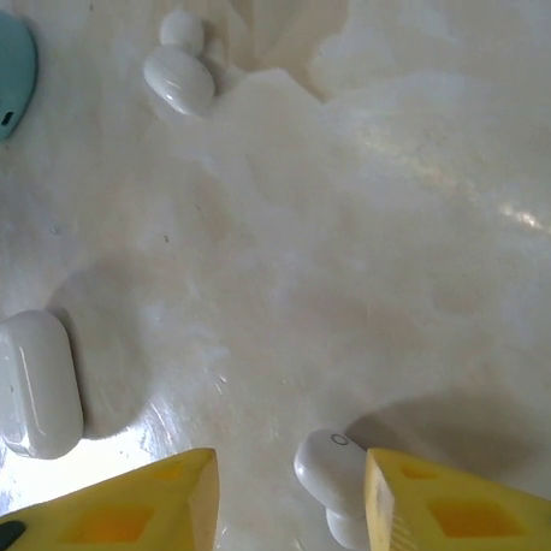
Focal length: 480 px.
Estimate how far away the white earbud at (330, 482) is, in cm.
11.5
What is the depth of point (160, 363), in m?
0.159
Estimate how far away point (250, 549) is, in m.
0.141
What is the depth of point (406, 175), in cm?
10.2
